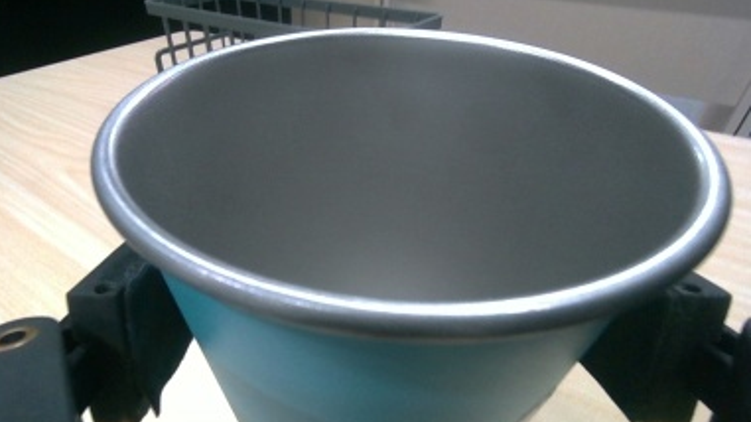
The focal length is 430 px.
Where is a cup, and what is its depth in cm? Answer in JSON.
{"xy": [409, 208], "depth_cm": 13.4}
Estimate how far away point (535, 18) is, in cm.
146.6
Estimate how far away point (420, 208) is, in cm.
13.2
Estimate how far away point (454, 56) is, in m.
0.108
